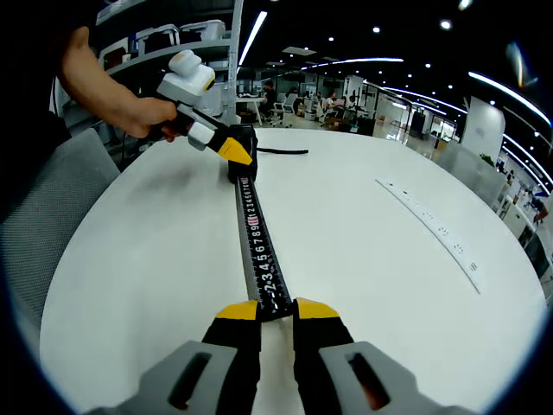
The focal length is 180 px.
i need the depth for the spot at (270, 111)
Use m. 4.005 meters
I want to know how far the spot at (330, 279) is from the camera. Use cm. 15.7 centimeters
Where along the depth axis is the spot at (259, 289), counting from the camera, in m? 0.124 meters
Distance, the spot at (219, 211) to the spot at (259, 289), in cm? 13.4 centimeters
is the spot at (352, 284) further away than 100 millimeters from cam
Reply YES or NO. YES
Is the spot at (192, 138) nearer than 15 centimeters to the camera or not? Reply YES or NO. NO
